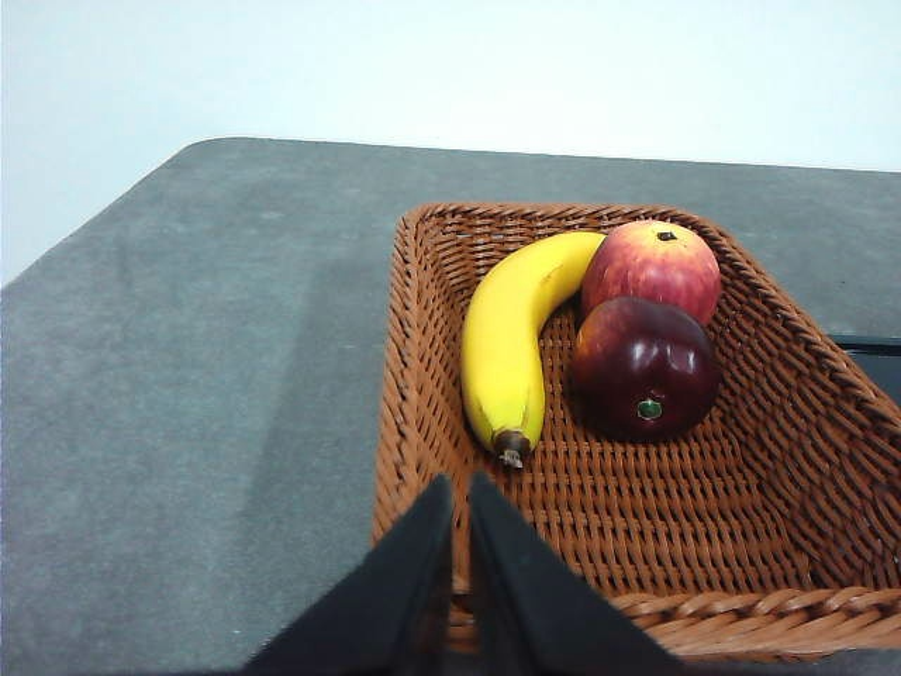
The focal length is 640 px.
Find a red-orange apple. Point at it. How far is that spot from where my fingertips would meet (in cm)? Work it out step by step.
Where the fingertips would meet: pixel (466, 492), depth ≈ 12.3 cm
Red-orange apple: pixel (651, 266), depth ≈ 31.9 cm
Forward = object depth - fingertip depth = 31.9 - 12.3 = 19.6 cm
Right of the fingertips ≈ 9.4 cm
Down from the fingertips ≈ -6.6 cm
Distance = √(forward² + right² + down²) = √(19.6² + 9.4² + (-6.6)²) = 22.7 cm
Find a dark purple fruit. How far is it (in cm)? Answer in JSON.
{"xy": [644, 366], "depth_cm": 27.2}
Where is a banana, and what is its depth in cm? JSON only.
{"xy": [514, 345], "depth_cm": 29.6}
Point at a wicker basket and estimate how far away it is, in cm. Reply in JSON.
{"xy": [704, 535], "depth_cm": 25.8}
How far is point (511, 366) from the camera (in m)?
0.284
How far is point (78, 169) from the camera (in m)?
0.704
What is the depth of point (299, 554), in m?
0.249
